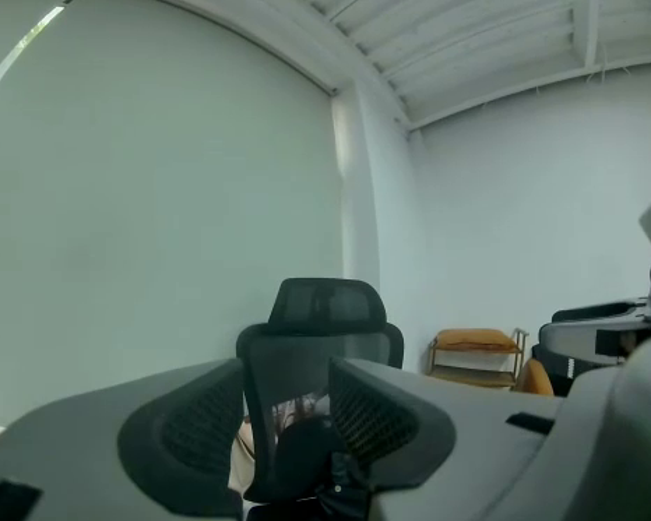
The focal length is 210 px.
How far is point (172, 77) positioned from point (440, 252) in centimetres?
237.4

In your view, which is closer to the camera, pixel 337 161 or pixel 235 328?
pixel 235 328

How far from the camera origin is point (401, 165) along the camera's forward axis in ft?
5.938

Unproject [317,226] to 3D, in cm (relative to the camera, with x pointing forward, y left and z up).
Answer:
(116.0, 4.0, 18.5)

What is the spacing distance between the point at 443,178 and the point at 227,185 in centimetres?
213.5

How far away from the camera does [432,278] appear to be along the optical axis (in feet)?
6.693

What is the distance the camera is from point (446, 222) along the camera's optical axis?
6.569 feet

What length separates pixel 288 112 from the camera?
1.080m

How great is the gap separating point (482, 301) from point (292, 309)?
75.67 inches

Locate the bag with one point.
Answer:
(323, 503)

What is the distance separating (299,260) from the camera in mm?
1028

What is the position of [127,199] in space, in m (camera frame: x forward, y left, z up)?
(0.478, 0.614, 0.199)

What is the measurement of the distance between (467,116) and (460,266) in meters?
1.586

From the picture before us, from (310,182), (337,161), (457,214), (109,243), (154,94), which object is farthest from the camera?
(457,214)

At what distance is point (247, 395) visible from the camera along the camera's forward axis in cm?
52.0

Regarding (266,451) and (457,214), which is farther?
(457,214)

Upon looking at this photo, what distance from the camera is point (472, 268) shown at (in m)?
1.824

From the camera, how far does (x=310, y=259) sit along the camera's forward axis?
42.98 inches
